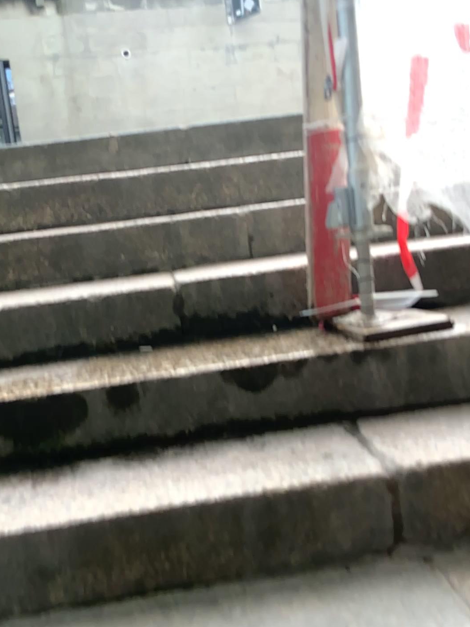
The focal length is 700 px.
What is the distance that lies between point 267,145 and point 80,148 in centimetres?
70

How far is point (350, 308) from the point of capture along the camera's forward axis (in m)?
1.87

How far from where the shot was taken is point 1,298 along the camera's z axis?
190 cm

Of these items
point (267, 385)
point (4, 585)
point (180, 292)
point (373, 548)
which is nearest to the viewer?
point (4, 585)

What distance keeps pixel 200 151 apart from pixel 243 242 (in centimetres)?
55

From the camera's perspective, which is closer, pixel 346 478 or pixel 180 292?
pixel 346 478

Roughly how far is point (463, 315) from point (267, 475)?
777 millimetres

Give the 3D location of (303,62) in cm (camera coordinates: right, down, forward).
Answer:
(18, -65, 181)

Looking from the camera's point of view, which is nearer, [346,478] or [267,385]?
[346,478]

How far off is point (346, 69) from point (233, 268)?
621 mm

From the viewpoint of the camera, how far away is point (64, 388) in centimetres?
164

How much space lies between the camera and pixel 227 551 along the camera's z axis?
1.37 meters

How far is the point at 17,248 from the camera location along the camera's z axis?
213 cm

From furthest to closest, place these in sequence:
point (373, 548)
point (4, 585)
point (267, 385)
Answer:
point (267, 385) → point (373, 548) → point (4, 585)

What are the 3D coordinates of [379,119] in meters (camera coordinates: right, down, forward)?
(0.35, -0.47, 1.70)

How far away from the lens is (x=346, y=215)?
6.05 feet

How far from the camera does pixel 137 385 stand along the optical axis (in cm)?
164

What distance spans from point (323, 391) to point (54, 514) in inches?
26.9

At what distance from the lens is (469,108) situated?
134 centimetres

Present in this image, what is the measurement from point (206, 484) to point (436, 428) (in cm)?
52

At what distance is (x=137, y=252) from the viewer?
2.13 metres

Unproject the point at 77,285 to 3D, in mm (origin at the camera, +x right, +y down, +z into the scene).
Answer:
(-439, -78, 1944)

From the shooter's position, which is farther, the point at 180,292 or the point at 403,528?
the point at 180,292
